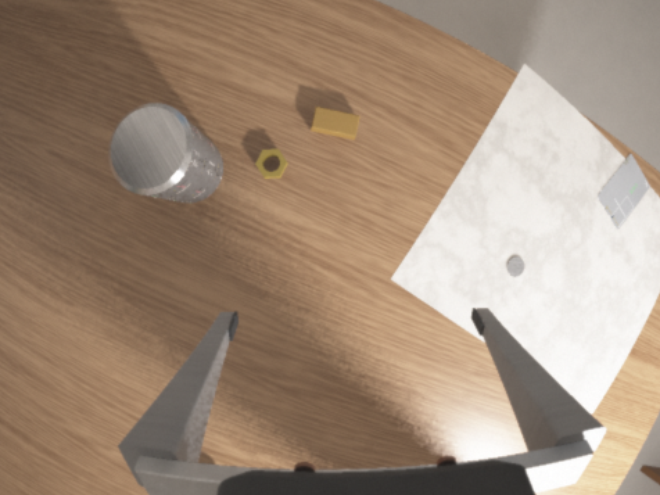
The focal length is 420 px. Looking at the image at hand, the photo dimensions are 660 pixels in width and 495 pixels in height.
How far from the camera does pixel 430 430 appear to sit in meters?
0.417

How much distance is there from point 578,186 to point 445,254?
0.184 metres

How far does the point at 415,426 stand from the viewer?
415 mm

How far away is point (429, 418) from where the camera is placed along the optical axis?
415 mm

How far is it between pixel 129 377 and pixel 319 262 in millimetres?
236

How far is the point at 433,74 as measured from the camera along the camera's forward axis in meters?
0.396

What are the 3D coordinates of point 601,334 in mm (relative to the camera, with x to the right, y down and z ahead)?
(329, 109, 427)

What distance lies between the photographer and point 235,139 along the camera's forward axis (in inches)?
15.19

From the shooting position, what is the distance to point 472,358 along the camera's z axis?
1.361ft

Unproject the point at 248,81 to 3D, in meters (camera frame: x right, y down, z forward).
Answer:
(-0.080, -0.163, 0.383)

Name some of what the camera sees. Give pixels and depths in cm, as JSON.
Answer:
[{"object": "can", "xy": [164, 155], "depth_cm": 26.4}, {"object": "nut", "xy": [268, 154], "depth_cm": 37.6}, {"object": "block", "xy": [334, 122], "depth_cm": 37.6}, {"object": "card", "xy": [623, 192], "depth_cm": 41.8}, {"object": "coin", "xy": [516, 266], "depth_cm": 41.1}]

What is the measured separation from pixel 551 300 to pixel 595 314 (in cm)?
7.4

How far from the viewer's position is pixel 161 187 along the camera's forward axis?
0.267 meters

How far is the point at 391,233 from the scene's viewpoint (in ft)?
1.317
